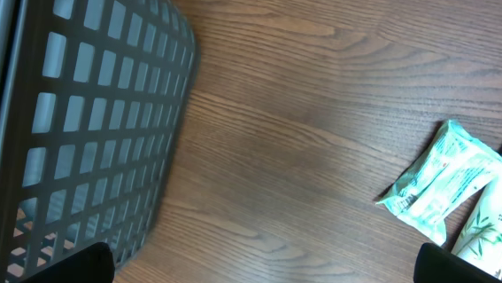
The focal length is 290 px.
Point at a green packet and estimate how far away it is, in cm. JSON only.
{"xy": [459, 164], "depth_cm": 30.5}
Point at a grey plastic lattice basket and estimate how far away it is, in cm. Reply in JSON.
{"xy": [101, 58], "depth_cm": 20.7}
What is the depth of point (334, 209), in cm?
37.2
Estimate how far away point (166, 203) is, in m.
0.432
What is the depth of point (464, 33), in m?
0.317
